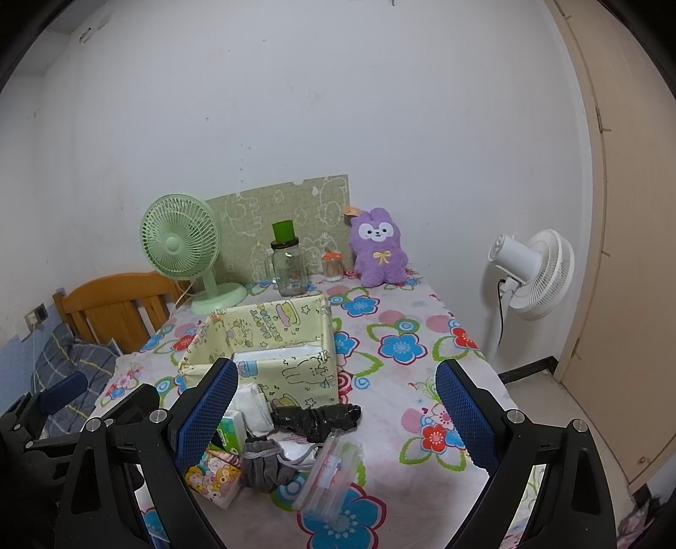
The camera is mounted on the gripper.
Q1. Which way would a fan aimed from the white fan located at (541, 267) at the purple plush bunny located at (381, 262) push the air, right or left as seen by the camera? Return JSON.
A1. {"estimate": "left"}

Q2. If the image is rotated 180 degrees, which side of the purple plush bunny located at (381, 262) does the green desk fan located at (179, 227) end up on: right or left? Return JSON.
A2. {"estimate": "right"}

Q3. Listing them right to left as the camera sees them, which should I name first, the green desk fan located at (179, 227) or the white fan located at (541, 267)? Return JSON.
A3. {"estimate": "the white fan"}

